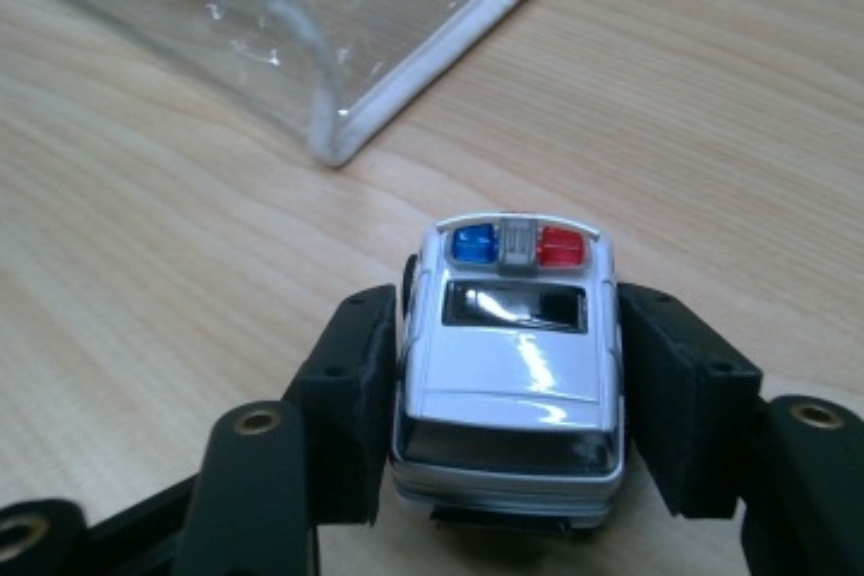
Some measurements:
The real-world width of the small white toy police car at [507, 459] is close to 0.032 metres.
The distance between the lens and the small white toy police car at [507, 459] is 0.074 metres.
